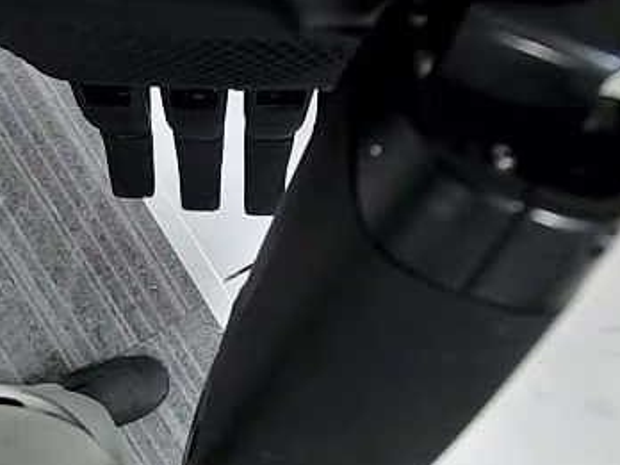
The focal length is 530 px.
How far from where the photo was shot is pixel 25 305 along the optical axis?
520 mm

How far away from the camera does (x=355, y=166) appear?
0.04 meters

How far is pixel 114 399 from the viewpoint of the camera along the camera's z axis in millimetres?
516

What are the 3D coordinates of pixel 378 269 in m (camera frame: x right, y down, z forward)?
(0.006, 0.003, 0.046)

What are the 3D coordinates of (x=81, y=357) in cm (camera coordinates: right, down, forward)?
(-24.0, 13.2, 53.1)

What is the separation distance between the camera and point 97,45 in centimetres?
5.9

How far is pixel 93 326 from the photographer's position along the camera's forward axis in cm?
54.2

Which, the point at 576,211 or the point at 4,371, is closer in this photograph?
the point at 576,211

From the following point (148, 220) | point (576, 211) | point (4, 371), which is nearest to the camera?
point (576, 211)

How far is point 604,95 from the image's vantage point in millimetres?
50

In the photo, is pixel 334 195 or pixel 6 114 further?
pixel 6 114

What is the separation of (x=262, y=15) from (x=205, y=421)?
0.168 feet

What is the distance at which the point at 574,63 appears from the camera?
4.4 centimetres

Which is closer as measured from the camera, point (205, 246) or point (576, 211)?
point (576, 211)

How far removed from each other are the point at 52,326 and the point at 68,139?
0.21 m

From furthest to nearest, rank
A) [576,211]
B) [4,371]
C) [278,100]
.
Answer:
[4,371], [278,100], [576,211]

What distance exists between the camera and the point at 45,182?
0.55 meters

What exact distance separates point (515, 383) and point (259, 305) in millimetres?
221

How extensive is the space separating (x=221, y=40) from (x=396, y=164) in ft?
0.09

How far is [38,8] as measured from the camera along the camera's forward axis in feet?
0.16

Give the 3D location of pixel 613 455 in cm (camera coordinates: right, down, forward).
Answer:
(11.5, 8.5, 21.7)

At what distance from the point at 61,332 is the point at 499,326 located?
56.2 centimetres

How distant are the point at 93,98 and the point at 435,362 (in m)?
0.09
